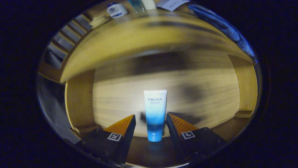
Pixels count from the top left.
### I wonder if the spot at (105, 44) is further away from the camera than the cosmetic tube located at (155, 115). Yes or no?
No

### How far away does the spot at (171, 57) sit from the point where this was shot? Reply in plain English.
It's about 18.4cm away.

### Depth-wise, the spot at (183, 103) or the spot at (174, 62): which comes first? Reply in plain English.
Pretty sure it's the spot at (183, 103).

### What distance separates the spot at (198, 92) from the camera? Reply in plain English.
I'd estimate 15.4cm.

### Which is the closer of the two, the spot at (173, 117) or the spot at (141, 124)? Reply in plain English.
The nearer one is the spot at (173, 117).

